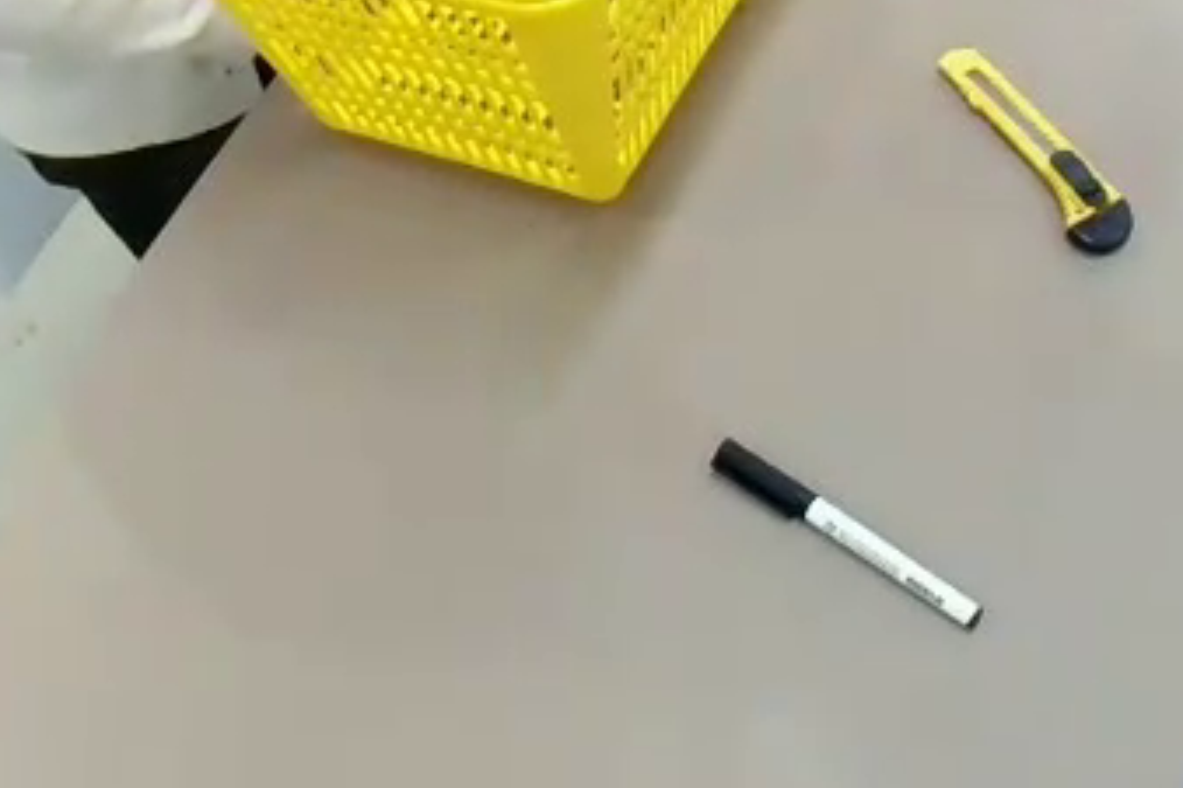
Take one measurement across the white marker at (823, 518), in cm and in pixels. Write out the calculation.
True span ≈ 13.3 cm
Edges: (719, 453), (977, 614)
Span in the image = √((977 − 719)² + (614 − 453)²) = 304 px
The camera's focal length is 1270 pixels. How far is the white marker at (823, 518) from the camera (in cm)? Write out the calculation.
Distance from the camera = focal length × true span ÷ span in the image = 1270 × 13.3 ÷ 304 = 55.6 cm
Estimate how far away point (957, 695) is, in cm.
51.3
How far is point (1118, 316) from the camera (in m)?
0.567
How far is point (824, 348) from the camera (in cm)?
58.3
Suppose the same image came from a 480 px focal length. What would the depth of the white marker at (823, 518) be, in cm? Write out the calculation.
Distance from the camera = focal length × true span ÷ span in the image = 480 × 13.3 ÷ 304 = 21.0 cm
